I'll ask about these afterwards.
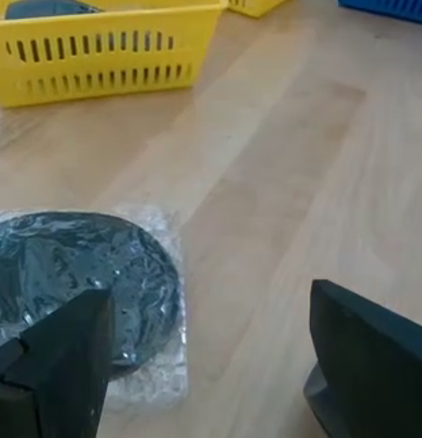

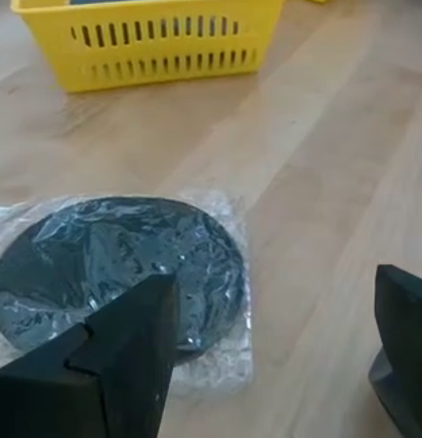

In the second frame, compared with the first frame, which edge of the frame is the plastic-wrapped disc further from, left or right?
Left.
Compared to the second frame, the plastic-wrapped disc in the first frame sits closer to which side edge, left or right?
Left.
